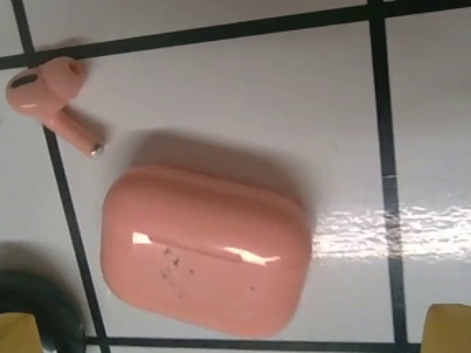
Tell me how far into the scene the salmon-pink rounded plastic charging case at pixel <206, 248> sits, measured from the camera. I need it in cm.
14.7

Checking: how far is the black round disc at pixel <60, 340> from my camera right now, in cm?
17.6

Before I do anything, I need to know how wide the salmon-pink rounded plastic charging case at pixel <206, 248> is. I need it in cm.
5.9

